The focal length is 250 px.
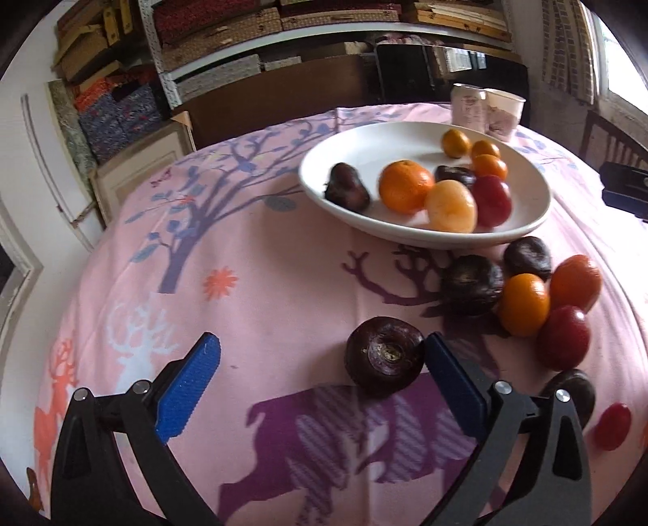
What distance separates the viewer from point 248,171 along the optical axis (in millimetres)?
336

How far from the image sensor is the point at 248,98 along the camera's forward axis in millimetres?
868

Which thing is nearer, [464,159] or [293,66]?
[464,159]

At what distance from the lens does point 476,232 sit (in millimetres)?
164

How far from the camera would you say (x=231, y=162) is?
1.250 feet

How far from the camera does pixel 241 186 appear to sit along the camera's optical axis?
297 mm

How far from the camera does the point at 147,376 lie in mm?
137

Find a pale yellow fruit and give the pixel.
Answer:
[450, 205]

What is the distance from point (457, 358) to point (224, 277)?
0.172 meters

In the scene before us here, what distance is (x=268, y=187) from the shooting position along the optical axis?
284 mm

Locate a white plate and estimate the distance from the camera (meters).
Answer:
[364,145], 0.286 meters

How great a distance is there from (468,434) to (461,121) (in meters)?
0.418

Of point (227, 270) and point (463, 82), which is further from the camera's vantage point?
point (463, 82)

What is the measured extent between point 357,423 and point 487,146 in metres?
0.284

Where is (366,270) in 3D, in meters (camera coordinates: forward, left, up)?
(0.170, -0.032, -0.003)

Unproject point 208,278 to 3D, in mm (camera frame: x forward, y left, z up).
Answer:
(195, 94, -10)

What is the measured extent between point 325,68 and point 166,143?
30.22 inches

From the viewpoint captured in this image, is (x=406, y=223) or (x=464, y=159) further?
(x=464, y=159)

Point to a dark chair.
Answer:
(615, 141)

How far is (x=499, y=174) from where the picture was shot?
18.0cm
